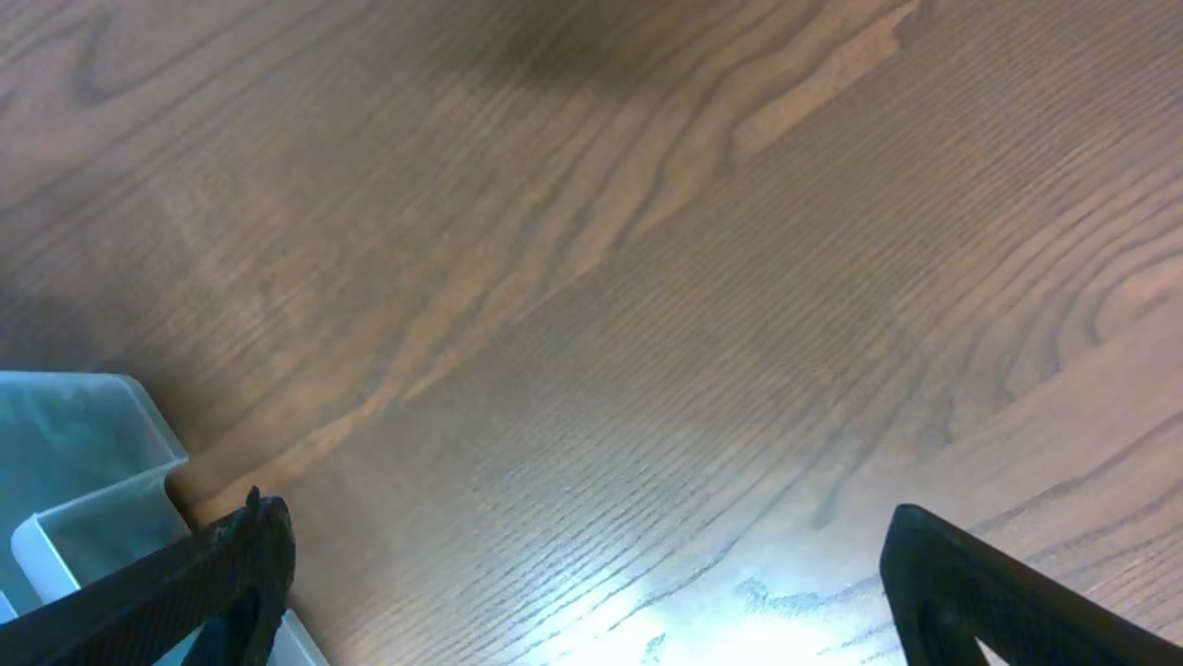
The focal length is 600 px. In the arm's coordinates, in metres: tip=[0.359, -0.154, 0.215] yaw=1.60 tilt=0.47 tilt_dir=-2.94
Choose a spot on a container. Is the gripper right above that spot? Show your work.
Container: pixel (84, 481)
Going straight down, the gripper lands at: (624, 409)
Gap right in the picture: about -0.254 m
Gap up in the picture: about -0.032 m
Picture right, in the arm's axes = (cos(yaw), sin(yaw)) = (cos(1.60), sin(1.60)) = (-0.029, 1.000)
Picture up, in the arm's axes = (-sin(yaw), cos(yaw)) = (-1.000, -0.029)
Move = gap right * picture right + gap up * picture up = -0.254 * (-0.029, 1.000) + (-0.032) * (-1.000, -0.029) = (0.039, -0.253) m
Target = tip + move = (0.359, -0.154) + (0.039, -0.253) = (0.398, -0.407) m
Distance to move = sqrt(0.039^2 + (-0.253)^2) = 0.256 m
Lined up (within 0.02 m)? 0.256 >= 0.02, so no
